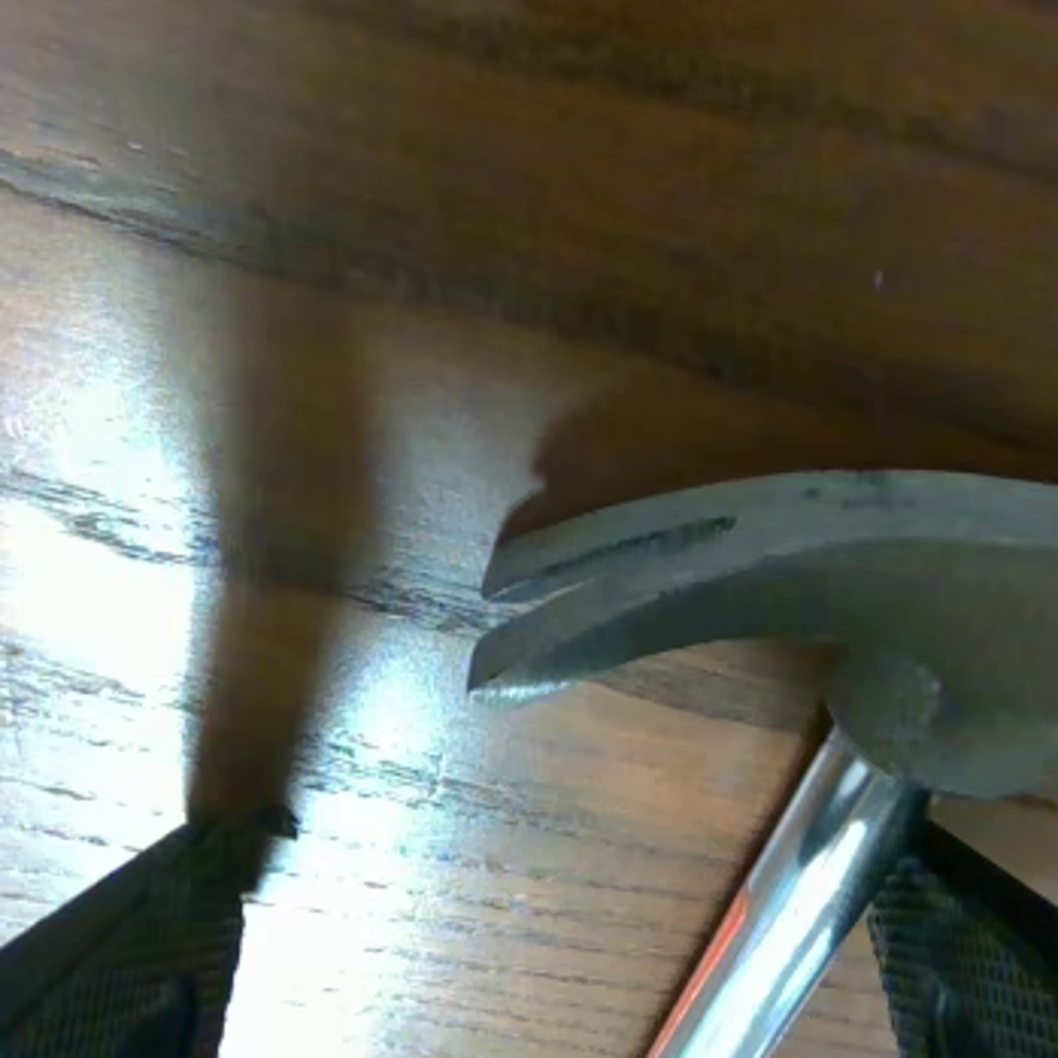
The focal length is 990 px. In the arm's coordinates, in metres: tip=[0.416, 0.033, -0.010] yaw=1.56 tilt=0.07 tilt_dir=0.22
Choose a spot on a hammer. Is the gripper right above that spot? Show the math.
Hammer: at (1047, 653)
Spot straight below the gripper: (546, 881)
Gap right in the picture ≈ 0.033 m
Gap up in the picture ≈ 0.038 m
Picture right, in the arm's axes = (cos(yaw), sin(yaw)) = (cos(1.56), sin(1.56)) = (0.011, 1.000)
Picture up, in the arm's axes = (-sin(yaw), cos(yaw)) = (-1.000, 0.011)
Move = gap right × picture right + gap up × picture up = 0.033 × (0.011, 1.000) + 0.038 × (-1.000, 0.011) = (-0.038, 0.033) m
New position = tip + move = (0.416, 0.033) + (-0.038, 0.033) = (0.378, 0.066) m
Distance to move = √((-0.038)² + 0.033²) = 0.050 m
Lined up (within 0.02 m)? 0.050 ≥ 0.02, so no
